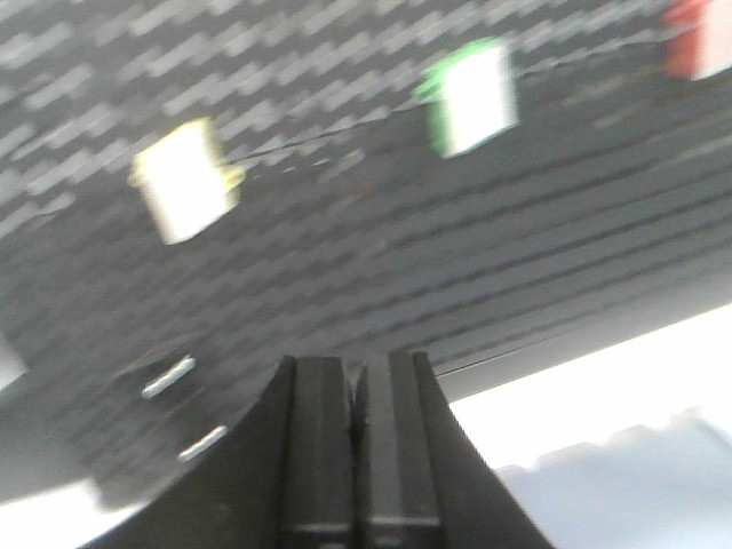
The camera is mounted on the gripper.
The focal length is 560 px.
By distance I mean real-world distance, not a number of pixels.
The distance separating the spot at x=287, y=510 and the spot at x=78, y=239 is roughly 0.219 metres.
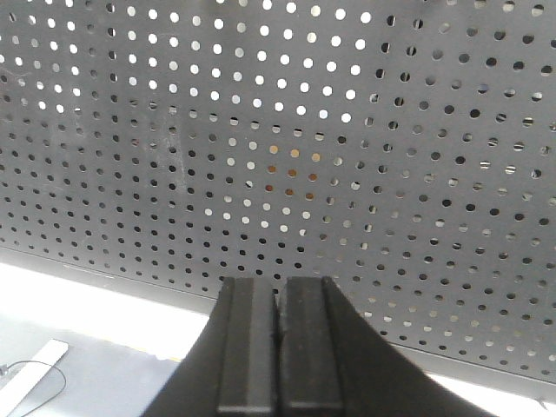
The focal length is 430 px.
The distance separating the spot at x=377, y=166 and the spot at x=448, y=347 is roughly 0.171 metres.
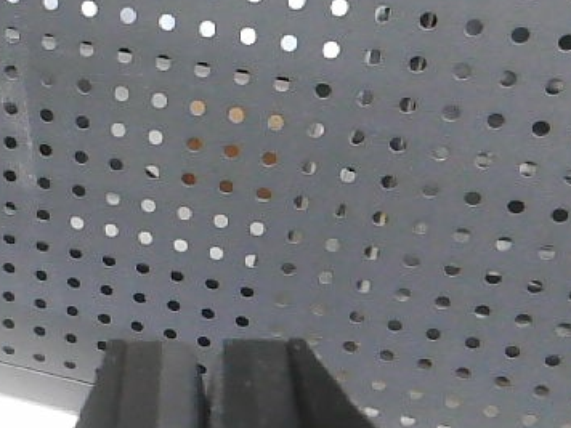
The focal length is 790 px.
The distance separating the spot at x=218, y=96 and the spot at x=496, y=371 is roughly 0.167 metres.
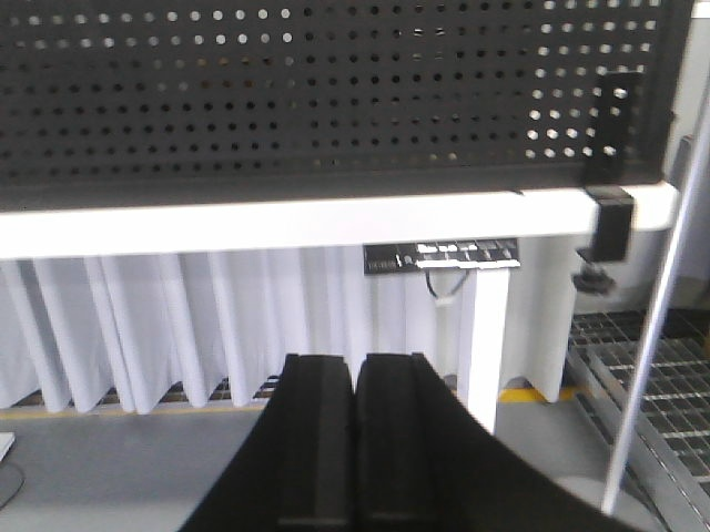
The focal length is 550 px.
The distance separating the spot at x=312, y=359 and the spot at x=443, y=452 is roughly 0.040 metres.
